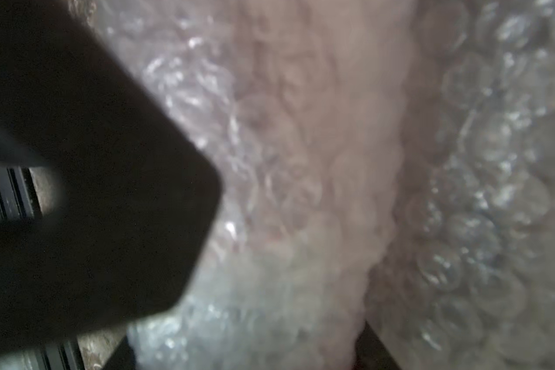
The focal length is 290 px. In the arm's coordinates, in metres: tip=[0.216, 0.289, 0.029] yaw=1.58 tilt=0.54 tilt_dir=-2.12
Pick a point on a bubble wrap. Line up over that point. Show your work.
Bubble wrap: pixel (535, 87)
Going straight down, the gripper lands at: (275, 282)
Offset right in the image ≈ 0.065 m
Offset up in the image ≈ 0.068 m
Image right, in the arm's axes = (cos(yaw), sin(yaw)) = (cos(1.58), sin(1.58)) = (-0.009, 1.000)
Image up, in the arm's axes = (-sin(yaw), cos(yaw)) = (-1.000, -0.009)
Move = offset right × image right + offset up × image up = 0.065 × (-0.009, 1.000) + 0.068 × (-1.000, -0.009) = (-0.069, 0.064) m
Target = tip + move = (0.216, 0.289) + (-0.069, 0.064) = (0.147, 0.353) m
Distance to move = √((-0.069)² + 0.064²) = 0.094 m
Lined up before the move (within 0.02 m)? 0.094 ≥ 0.02, so no
